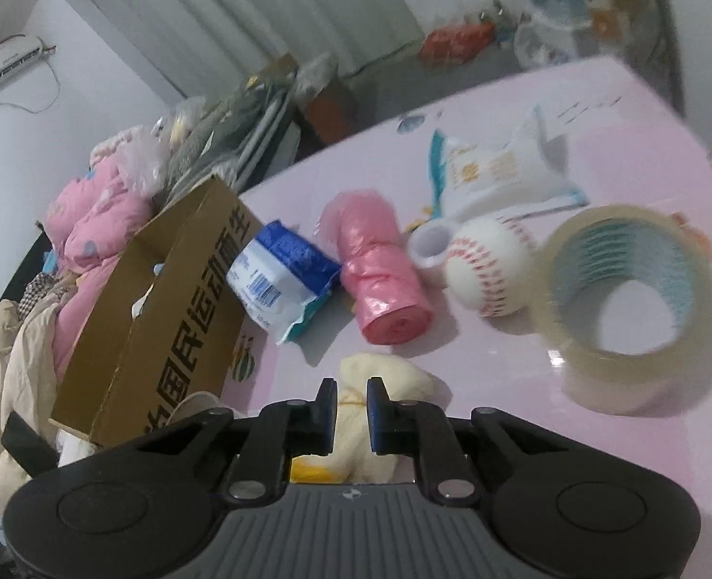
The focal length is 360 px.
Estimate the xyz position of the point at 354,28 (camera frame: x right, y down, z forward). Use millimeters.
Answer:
(-7, -1933, 2131)

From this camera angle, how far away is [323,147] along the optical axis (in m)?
1.392

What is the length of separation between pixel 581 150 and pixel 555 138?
0.032m

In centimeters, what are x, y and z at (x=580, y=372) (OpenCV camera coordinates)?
(9.9, 3.6, 13.2)

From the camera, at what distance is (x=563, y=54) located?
2.422 feet

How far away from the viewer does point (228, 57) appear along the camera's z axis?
91.36 inches

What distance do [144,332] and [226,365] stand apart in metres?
0.096

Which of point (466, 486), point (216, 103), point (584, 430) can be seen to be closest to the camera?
point (466, 486)

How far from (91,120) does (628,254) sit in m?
3.501

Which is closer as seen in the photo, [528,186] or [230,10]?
[528,186]

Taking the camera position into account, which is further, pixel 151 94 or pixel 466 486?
pixel 151 94

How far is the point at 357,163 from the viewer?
43.3cm

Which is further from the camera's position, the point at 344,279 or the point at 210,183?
the point at 210,183

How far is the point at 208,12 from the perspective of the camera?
1991 mm

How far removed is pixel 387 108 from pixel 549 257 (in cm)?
176.8

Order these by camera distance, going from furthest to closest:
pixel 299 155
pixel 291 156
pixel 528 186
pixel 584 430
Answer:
1. pixel 299 155
2. pixel 291 156
3. pixel 528 186
4. pixel 584 430

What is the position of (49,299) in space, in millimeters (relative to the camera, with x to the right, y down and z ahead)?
(-609, 14, 514)

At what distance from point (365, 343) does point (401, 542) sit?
212 millimetres

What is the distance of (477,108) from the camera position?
1.186 feet

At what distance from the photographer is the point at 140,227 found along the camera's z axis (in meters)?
0.707

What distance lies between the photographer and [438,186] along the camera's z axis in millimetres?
288

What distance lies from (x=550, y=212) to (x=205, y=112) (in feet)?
3.373

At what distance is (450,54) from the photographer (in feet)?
5.250
